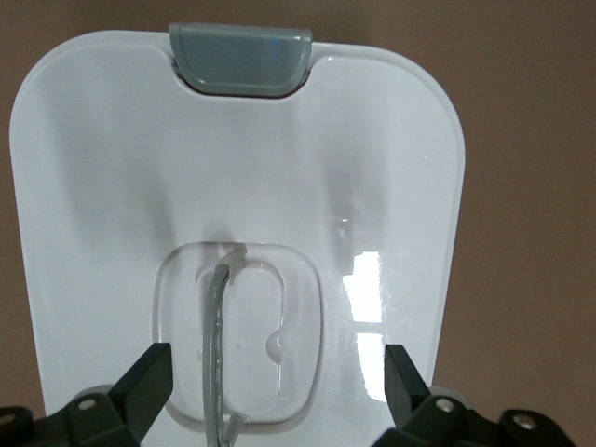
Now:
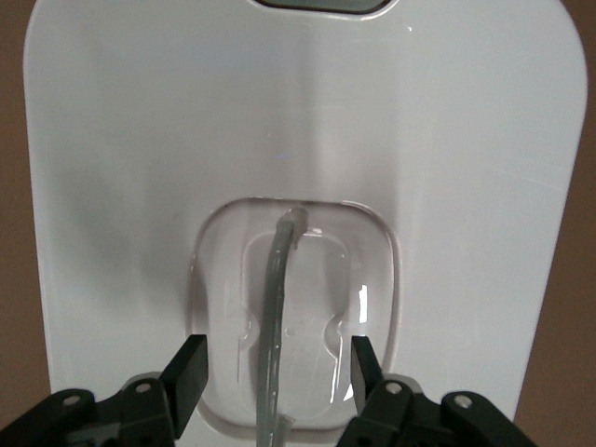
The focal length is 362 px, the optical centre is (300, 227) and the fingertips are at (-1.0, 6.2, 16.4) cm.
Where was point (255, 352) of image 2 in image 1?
[204, 364]
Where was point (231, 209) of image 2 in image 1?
[185, 250]
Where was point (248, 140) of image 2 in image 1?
[195, 197]
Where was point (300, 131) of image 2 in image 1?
[237, 190]
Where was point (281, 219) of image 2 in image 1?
[220, 261]
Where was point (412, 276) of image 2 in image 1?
[333, 300]
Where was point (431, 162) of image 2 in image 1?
[343, 213]
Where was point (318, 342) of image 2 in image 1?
[261, 353]
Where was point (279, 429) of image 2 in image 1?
[232, 424]
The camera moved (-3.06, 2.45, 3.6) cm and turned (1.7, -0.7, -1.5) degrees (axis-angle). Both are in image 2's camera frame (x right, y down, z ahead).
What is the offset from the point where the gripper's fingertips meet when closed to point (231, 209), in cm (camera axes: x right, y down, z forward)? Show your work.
Match in image 1: (185, 250)
Lens distortion: small
Corrected for the turn = (185, 250) rotated by (-1.7, 0.7, 1.5) degrees = (189, 258)
Disparity in y = 258 - 209 = 49 px
Pixels from centre = 258 - 227 = 31 px
Depth = (focal length * move down - pixels from centre * move ahead) / disparity = (362 * 2.45 - 31 * 3.6) / 49 = (886.9 - 111.6) / 49 = 775.3 / 49 = 15.8 cm
Right of the camera = (x - centre x) * depth / focal length = (231 - 300) * 15.8 / 362 = -3.0 cm
Down from the camera = (y - centre y) * depth / focal length = (209 - 227) * 15.8 / 362 = -0.8 cm
From the fingertips = (right, down, depth) - fingertips = (-3.0, -0.8, 15.8) - (-1.0, 6.2, 16.4) = (-2.0, -7.0, -0.6) cm
Between the fingers? no
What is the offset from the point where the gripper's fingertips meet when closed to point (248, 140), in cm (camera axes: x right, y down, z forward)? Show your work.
Match in image 1: (195, 197)
Lens distortion: small
Corrected for the turn = (195, 197) rotated by (-1.7, 0.7, 1.5) degrees = (201, 205)
Disparity in y = 205 - 140 = 65 px
Pixels from centre = 205 - 227 = -22 px
Depth = (focal length * move down - pixels from centre * move ahead) / disparity = (362 * 2.45 - (-22) * 3.6) / 65 = (886.9 - (-79.2)) / 65 = 966.1 / 65 = 14.9 cm
Right of the camera = (x - centre x) * depth / focal length = (248 - 300) * 14.9 / 362 = -2.1 cm
Down from the camera = (y - centre y) * depth / focal length = (140 - 227) * 14.9 / 362 = -3.6 cm
From the fingertips = (right, down, depth) - fingertips = (-2.1, -3.6, 14.9) - (-1.0, 6.2, 16.4) = (-1.1, -9.8, -1.5) cm
Between the fingers? no
